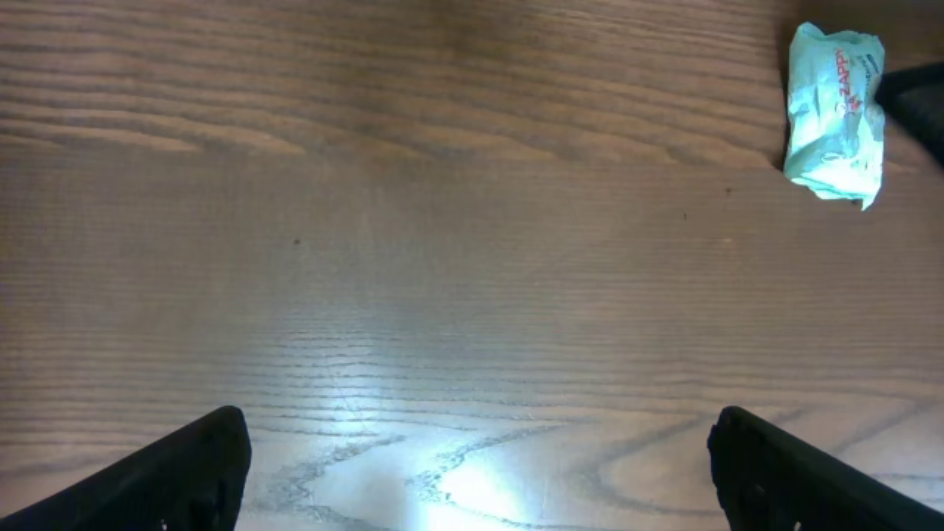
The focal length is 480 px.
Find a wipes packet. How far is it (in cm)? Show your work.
Pixel: (837, 61)
Edges: (832, 198), (838, 33)
Apparent size = sqrt((838 - 832)^2 + (198 - 33)^2) = 165 px
True size: about 11.3 cm
Depth = focal length * true size / apparent size = 480 * 11.3 / 165 = 32.9 cm
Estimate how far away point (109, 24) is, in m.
0.277
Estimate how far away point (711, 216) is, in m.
0.340
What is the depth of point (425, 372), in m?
0.316
